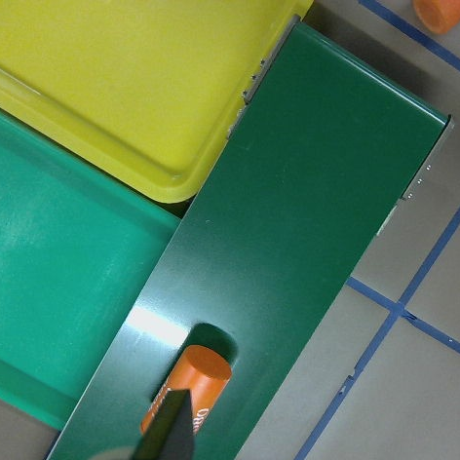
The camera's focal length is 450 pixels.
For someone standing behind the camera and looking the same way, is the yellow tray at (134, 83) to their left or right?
left

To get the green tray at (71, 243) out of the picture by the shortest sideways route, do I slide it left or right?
left

